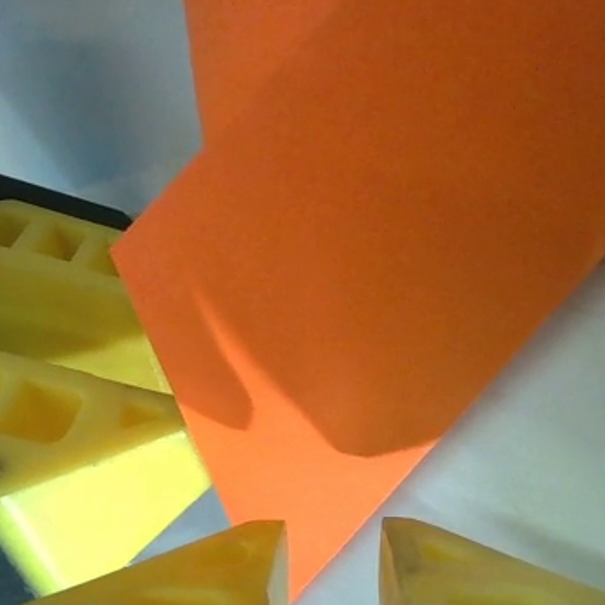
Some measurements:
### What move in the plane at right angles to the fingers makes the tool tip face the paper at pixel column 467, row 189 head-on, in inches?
0.6 inches right, 2.0 inches up

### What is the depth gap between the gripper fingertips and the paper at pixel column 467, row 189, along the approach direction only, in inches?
About 0.2 inches

